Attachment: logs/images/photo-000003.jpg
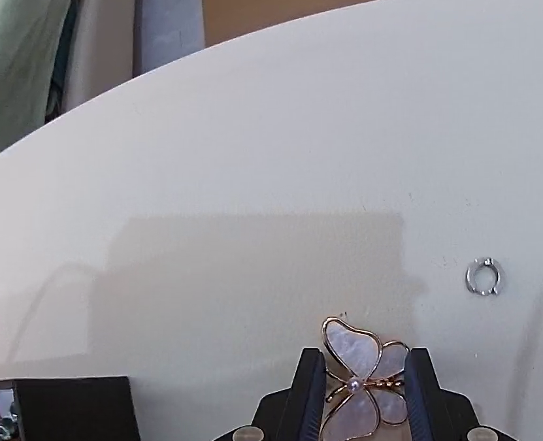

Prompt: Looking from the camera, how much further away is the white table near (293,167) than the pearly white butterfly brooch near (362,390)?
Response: 3.0 cm

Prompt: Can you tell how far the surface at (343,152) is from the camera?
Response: 14.2 cm

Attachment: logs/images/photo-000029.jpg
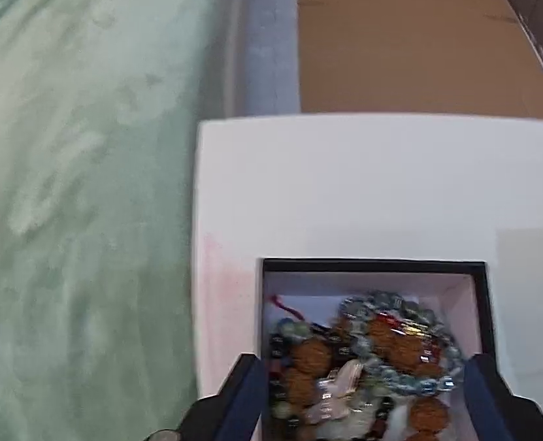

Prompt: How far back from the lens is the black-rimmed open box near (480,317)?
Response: 15.9 cm

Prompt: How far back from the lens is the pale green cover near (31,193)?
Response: 26.4 cm

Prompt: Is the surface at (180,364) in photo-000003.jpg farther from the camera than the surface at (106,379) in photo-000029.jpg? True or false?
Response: False

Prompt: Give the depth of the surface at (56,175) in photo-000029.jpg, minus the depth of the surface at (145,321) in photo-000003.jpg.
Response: 12.8 cm

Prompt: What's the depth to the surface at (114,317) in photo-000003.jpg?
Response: 14.3 cm

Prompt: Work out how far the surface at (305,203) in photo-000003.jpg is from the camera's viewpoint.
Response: 13.9 cm

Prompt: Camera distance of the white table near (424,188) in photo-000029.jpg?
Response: 24.4 cm

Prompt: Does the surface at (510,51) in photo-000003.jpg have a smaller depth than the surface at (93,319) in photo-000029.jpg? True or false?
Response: True

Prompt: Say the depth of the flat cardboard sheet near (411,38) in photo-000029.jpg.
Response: 91.6 cm

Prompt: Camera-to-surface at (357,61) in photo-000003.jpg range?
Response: 15.4 cm

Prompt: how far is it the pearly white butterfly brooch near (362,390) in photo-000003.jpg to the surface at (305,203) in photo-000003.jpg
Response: 6.5 cm

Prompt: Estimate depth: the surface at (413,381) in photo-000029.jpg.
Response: 15.9 cm

